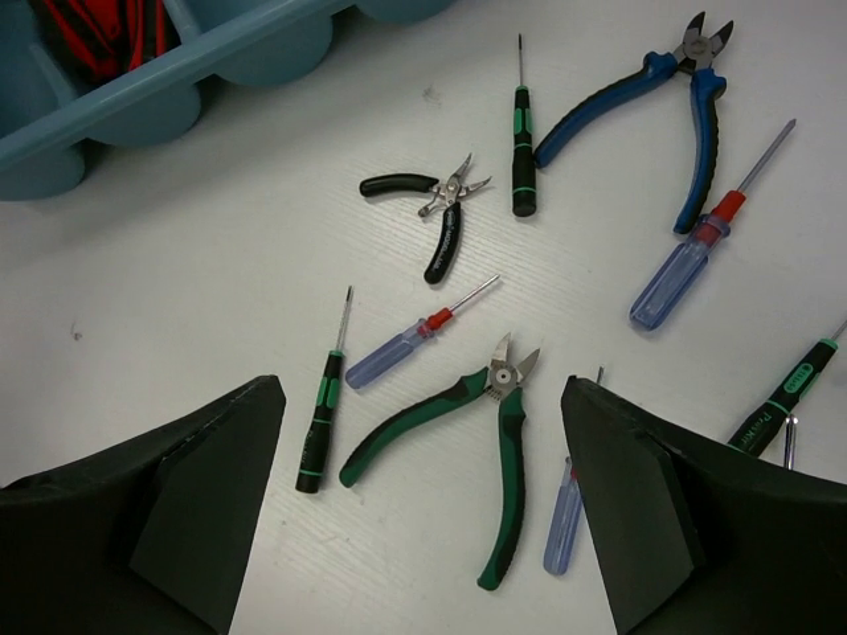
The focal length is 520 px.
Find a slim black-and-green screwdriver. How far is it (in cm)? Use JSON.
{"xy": [315, 449], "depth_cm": 35.1}
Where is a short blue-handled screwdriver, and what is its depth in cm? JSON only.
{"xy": [686, 263], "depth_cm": 31.6}
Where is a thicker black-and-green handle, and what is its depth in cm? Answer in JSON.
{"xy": [512, 417], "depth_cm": 32.3}
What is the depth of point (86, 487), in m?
0.071
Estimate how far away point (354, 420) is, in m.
0.361
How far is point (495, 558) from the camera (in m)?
0.309
